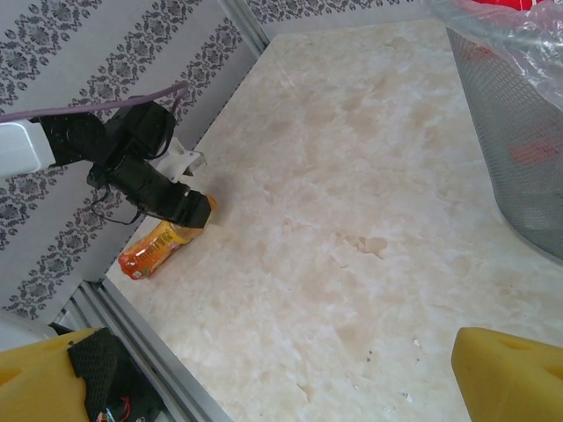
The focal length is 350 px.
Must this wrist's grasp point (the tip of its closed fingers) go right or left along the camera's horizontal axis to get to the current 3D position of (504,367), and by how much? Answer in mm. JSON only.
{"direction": "right", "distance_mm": 47}

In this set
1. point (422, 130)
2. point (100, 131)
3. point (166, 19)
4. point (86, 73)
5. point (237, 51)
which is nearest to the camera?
point (100, 131)

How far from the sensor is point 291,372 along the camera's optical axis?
16.46 inches

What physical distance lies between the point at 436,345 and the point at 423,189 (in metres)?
0.192

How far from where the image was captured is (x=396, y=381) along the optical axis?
1.161 feet

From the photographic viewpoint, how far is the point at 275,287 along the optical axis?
1.612 ft

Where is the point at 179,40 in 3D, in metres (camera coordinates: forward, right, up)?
(0.777, -0.230, 0.396)

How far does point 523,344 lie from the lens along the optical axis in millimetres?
79

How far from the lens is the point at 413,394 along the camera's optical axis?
0.341 m

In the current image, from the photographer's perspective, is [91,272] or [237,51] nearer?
[91,272]

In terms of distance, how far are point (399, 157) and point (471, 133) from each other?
0.094 metres

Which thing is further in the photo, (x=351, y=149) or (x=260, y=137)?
(x=260, y=137)

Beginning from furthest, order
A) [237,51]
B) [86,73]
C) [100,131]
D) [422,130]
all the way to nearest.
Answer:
[237,51], [86,73], [422,130], [100,131]

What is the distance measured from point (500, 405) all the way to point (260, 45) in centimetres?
96.6

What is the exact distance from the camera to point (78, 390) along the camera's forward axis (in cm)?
7.9

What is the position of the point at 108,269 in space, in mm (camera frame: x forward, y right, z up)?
(804, -404, -128)

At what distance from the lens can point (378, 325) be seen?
1.285 ft

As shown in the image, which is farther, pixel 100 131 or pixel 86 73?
pixel 86 73

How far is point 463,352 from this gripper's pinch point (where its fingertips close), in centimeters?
4.7

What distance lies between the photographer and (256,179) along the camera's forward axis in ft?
2.071

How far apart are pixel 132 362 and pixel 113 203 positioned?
1.206 feet

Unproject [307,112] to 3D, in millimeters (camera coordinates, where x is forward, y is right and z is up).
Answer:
(650, 48, 191)

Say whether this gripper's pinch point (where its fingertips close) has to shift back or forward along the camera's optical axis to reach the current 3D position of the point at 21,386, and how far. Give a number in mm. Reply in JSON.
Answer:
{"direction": "back", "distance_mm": 30}

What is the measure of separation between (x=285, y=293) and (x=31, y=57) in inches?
23.82

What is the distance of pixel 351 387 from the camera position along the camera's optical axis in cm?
37.4

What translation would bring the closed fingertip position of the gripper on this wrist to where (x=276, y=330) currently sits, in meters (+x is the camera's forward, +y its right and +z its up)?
(0.363, -0.007, -0.117)

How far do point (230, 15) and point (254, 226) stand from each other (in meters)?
0.581
